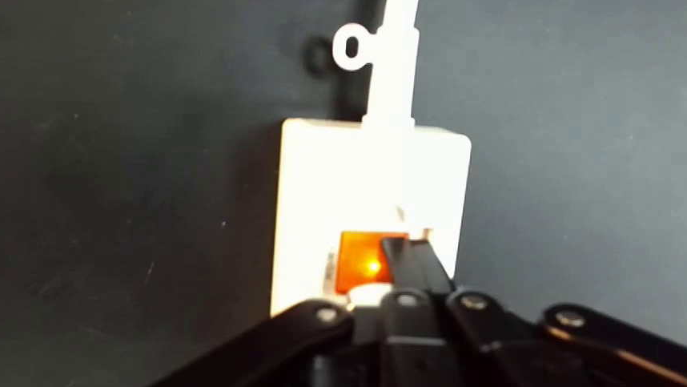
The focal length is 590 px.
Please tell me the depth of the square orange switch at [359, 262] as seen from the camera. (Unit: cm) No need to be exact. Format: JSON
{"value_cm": 17}
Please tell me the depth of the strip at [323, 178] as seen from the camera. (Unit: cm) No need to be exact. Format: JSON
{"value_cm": 17}
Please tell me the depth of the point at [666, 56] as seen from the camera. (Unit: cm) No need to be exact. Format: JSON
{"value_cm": 23}
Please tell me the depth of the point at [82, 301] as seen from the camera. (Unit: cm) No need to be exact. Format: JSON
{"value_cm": 19}
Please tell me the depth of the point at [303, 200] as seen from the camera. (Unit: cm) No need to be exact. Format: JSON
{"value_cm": 17}
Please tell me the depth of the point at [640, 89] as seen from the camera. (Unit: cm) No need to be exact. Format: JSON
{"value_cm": 23}
